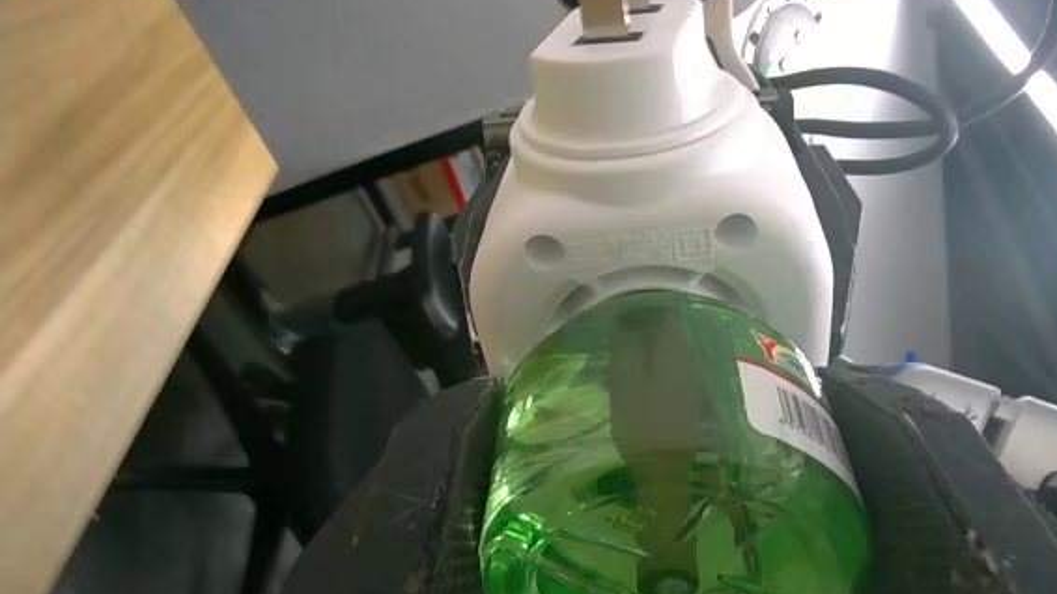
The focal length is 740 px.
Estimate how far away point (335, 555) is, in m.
0.064
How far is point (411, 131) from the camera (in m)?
0.824
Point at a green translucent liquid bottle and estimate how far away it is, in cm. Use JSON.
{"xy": [675, 537], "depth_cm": 7.5}
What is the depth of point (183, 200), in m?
0.349
